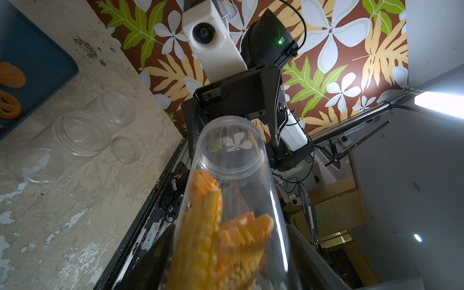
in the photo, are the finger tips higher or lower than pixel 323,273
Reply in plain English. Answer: In the photo, the finger tips appear higher than pixel 323,273.
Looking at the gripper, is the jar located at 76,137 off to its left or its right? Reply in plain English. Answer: It's left for the jar located at 76,137.
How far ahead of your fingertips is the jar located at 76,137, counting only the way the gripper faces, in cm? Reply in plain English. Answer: 13.3 cm.
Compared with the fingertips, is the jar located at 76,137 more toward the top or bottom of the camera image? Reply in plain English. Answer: The jar located at 76,137 is closer to the top edge than the fingertips.
